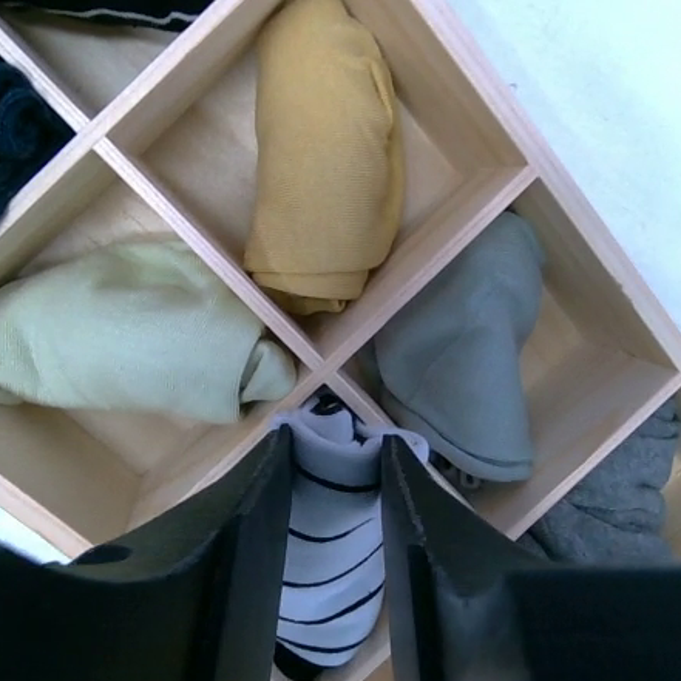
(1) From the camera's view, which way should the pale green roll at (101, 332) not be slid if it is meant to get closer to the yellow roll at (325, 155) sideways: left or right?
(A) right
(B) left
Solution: B
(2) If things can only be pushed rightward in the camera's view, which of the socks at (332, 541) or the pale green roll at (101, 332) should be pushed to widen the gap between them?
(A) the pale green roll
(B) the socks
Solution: B
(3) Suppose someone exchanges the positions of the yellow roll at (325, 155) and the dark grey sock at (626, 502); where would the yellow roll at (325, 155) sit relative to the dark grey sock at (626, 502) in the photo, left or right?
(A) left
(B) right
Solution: B
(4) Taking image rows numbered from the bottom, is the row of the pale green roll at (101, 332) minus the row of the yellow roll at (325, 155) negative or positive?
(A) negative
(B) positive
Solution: A
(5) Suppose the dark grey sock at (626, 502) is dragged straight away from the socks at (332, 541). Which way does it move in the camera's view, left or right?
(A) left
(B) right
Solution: B
